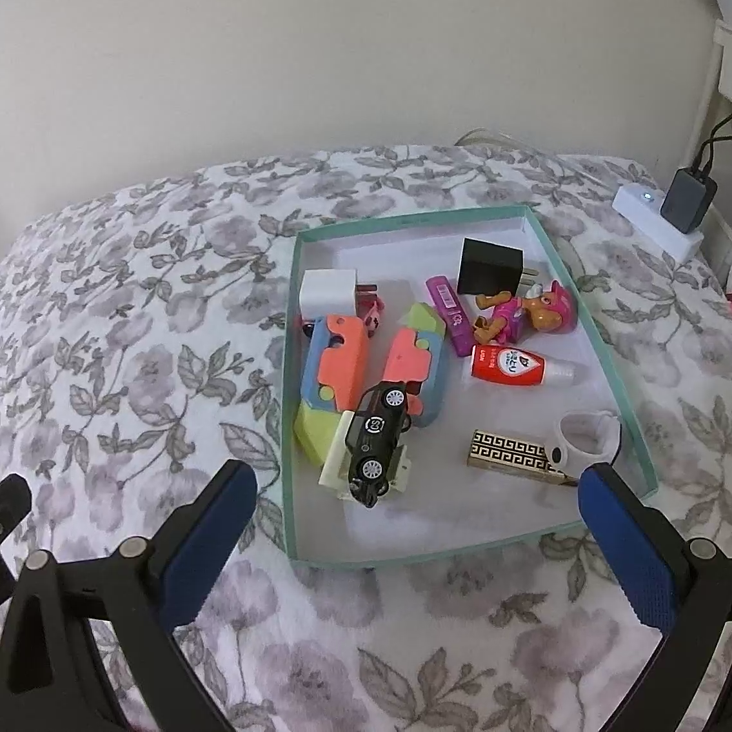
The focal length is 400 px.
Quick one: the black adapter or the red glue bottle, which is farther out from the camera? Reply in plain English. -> As for the red glue bottle and the black adapter, the farther away is the black adapter.
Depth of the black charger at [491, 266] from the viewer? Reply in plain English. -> Relative to the camera, the black charger at [491, 266] sits at a depth of 30.9 cm.
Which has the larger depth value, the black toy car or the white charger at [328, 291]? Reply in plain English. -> Comparing how far the black toy car and the white charger at [328, 291] are from the camera, the farther is the white charger.
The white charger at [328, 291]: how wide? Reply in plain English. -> Width-wise, the white charger at [328, 291] comes in at 4.2 cm.
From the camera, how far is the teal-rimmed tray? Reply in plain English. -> From the lens, the teal-rimmed tray is about 25.3 cm away.
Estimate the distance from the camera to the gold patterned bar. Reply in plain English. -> The distance between the lens and the gold patterned bar is 24.1 cm.
